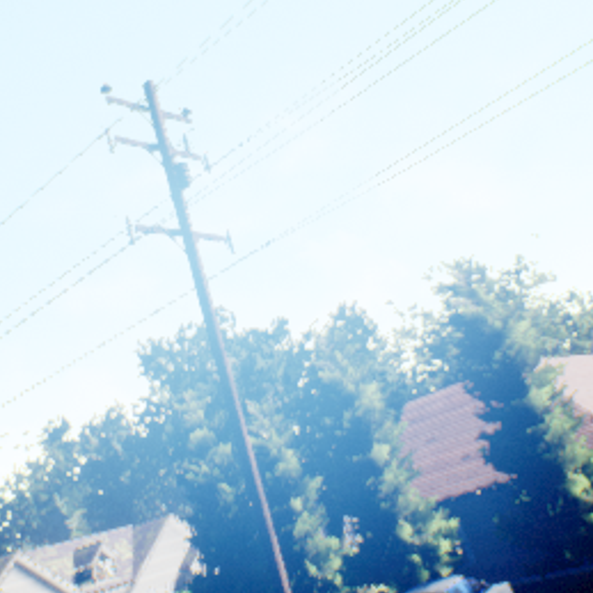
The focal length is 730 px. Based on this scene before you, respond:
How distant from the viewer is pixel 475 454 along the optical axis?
3052 cm

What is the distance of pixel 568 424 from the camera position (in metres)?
24.9

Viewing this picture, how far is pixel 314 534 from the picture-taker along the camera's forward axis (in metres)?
31.0

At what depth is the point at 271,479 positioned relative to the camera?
102ft

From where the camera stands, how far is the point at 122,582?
6178 centimetres

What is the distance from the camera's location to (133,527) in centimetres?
7029

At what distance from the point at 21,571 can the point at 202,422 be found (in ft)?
99.2

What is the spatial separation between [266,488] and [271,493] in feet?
1.19

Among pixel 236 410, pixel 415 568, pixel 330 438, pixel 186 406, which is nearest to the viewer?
pixel 236 410

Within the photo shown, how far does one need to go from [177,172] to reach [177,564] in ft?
199

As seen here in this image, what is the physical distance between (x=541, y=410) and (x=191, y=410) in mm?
16187

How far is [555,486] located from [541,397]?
9.37ft

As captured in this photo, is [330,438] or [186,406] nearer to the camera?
[330,438]

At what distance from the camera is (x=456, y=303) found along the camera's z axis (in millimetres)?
27274

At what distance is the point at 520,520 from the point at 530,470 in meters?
1.56

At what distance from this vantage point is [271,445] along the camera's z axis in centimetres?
3173

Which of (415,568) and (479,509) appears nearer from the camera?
(415,568)

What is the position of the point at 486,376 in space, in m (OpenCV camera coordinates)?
(6.00, 2.44, 24.83)

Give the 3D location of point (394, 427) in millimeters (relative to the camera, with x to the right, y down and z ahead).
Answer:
(3626, 4861, 29623)

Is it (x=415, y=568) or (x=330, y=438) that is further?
(x=330, y=438)

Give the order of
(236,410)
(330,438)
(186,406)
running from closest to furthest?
(236,410) < (330,438) < (186,406)

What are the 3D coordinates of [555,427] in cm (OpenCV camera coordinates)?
(777, 383, 2390)

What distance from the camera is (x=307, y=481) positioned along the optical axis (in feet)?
104
